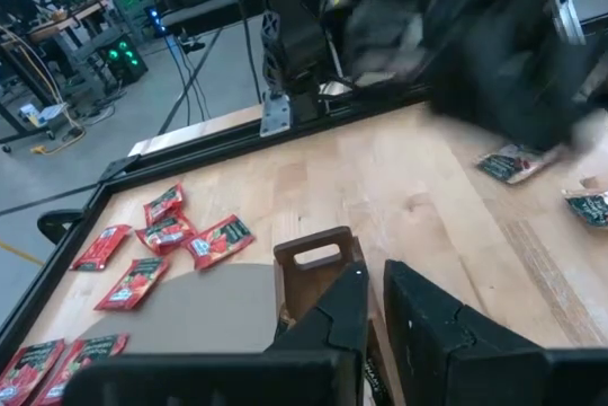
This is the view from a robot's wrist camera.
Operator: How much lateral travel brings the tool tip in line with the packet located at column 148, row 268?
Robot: left 9.4 in
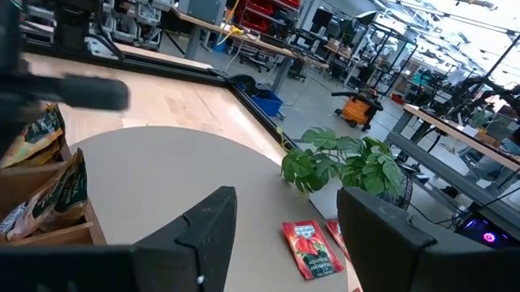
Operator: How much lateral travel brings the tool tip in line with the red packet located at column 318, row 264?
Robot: right 2.3 in
